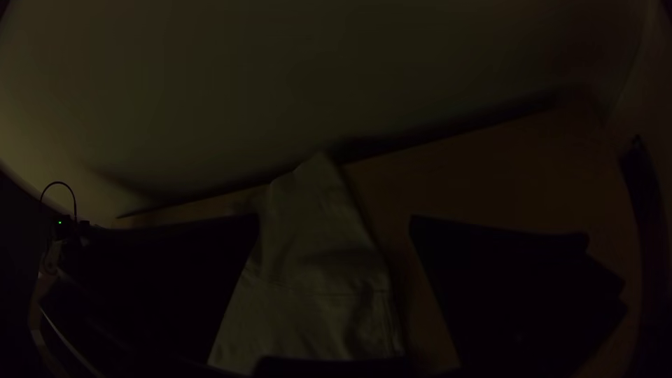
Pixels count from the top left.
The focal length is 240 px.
(1) How much is the distance from the surface at column 323, row 173 to the surface at column 416, row 141? Report lengths in mm. Answer in JSON.
Solution: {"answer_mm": 126}
(2) How far is the surface at column 465, row 143 from where the picture was taken? Report lengths in mm. Answer in JSON.
Solution: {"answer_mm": 230}
(3) Based on this photo, what's the distance between the surface at column 346, row 38 and the surface at column 355, row 324? Report lengths in mm. Answer in JSON.
Solution: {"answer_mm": 256}
(4) Compare the depth of the surface at column 346, row 38 and the surface at column 416, row 141. Which is farther? Answer in JSON.
Solution: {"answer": "surface at column 416, row 141"}
